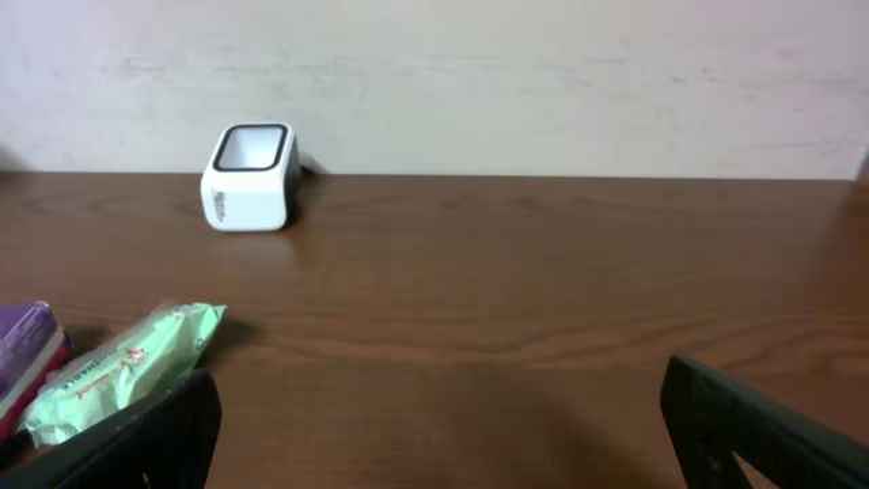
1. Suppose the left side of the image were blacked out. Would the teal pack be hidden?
yes
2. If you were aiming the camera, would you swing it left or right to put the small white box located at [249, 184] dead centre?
left
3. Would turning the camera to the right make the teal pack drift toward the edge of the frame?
yes
